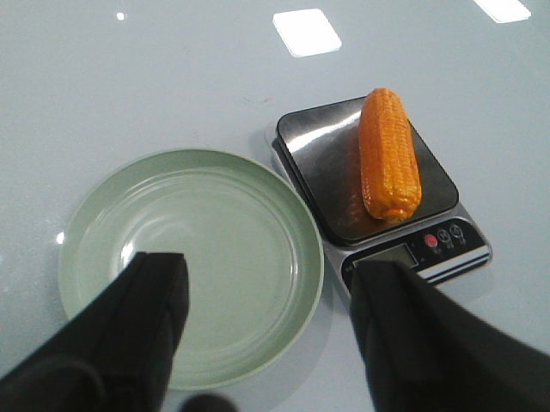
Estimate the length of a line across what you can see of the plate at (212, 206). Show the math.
Actual span ≈ 19.4 cm
Edge pixels: (93, 190), (299, 334)
Apparent span = √((299 - 93)² + (334 - 190)²) = 251 px
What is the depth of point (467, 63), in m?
0.56
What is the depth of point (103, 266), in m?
0.32
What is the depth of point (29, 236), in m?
0.34
